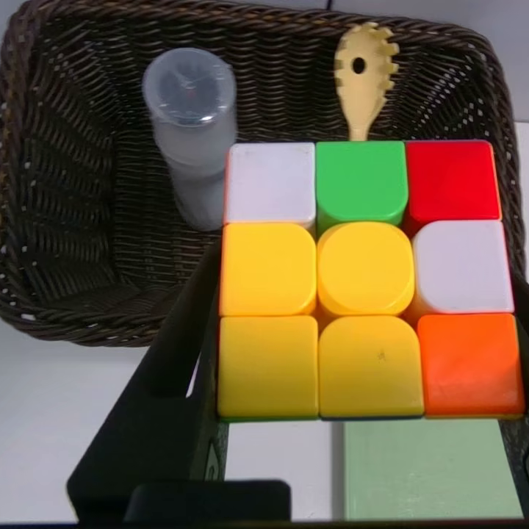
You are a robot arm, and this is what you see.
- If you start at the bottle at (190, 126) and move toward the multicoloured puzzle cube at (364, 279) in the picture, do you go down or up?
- Down.
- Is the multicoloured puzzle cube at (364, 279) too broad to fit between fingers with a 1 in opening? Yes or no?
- Yes.
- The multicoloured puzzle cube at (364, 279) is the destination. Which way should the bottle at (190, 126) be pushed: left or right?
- Right.
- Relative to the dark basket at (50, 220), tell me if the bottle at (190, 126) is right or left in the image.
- Right.
